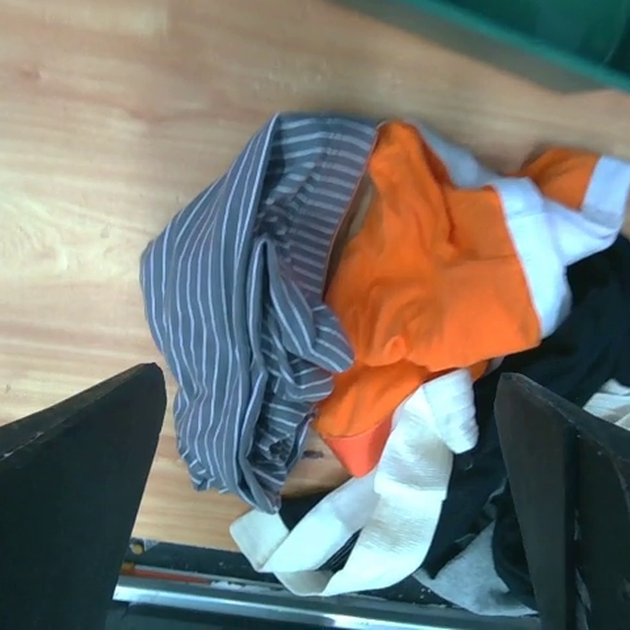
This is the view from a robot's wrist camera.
the underwear at (429,290) L/R: right
axial distance tip to the underwear at (429,290): 0.09 m
